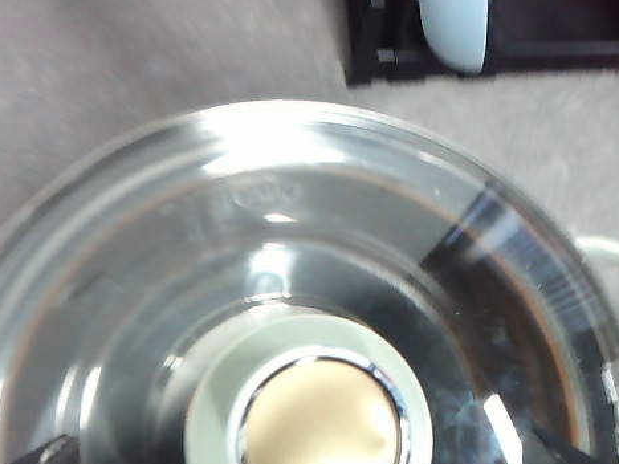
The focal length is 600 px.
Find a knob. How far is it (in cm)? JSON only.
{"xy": [313, 435], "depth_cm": 14.8}
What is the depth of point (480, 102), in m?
0.388
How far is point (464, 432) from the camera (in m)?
0.298
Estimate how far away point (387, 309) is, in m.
0.309
